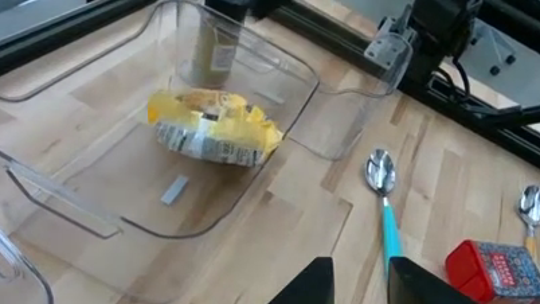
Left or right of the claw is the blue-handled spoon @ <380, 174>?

Right

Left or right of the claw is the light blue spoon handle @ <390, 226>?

Right

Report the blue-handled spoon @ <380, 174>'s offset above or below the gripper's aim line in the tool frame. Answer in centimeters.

Down by 9.3 cm

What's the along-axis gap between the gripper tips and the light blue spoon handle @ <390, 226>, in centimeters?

Approx. 32.5 cm

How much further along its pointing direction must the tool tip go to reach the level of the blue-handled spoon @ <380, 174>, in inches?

Approx. 15.5 in

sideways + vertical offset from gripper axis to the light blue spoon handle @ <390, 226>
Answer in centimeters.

Right by 5.9 cm, then down by 13.0 cm

